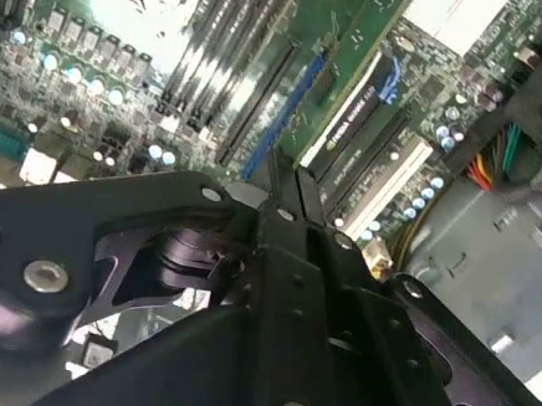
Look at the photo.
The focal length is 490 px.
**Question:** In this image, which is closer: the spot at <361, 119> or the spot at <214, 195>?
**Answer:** The spot at <214, 195>

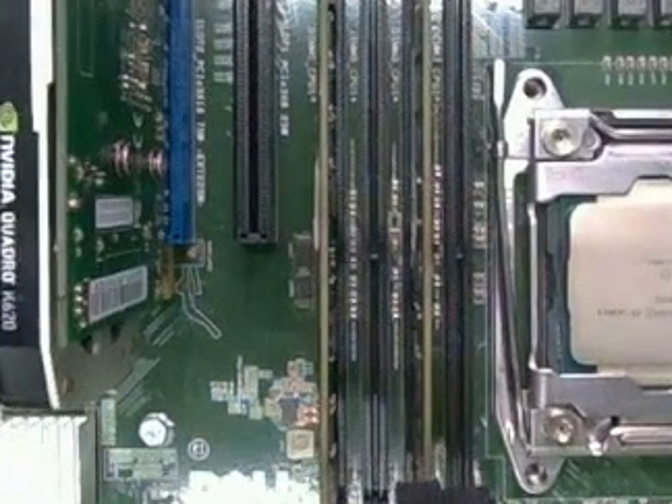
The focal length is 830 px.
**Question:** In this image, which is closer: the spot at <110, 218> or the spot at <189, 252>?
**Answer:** The spot at <110, 218>

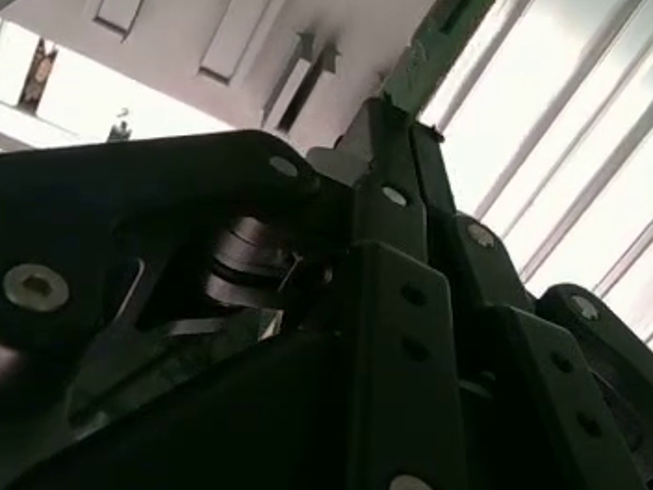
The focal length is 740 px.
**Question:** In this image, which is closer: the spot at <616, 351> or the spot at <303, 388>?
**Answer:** The spot at <303, 388>

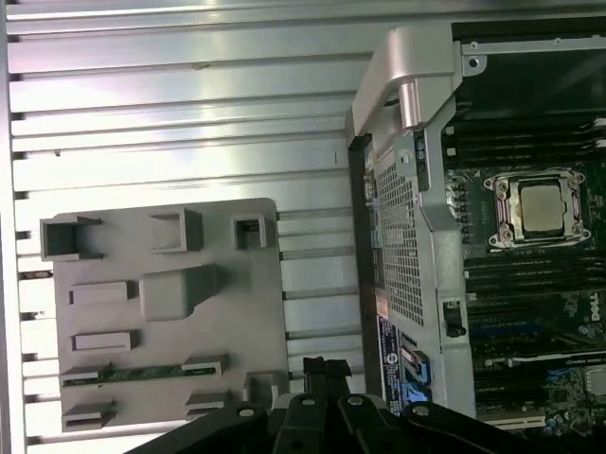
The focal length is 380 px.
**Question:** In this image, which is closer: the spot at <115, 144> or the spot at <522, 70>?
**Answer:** The spot at <522, 70>

